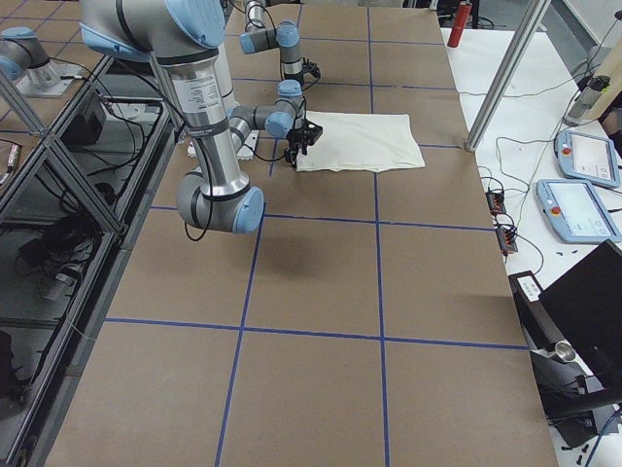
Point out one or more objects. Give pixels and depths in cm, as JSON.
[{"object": "red cylinder bottle", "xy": [463, 15], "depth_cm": 194.7}, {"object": "clear water bottle", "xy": [584, 100], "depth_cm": 161.9}, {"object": "aluminium frame post", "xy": [534, 17], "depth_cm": 101.9}, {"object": "orange black connector box", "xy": [495, 199], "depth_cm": 138.0}]
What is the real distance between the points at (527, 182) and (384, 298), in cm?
88.4
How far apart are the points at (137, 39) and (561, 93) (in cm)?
202.5
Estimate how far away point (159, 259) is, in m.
1.15
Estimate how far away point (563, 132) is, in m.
1.63
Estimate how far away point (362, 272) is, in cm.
112.6
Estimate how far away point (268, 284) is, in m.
1.10
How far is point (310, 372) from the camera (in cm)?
95.5
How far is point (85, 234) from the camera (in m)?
2.03
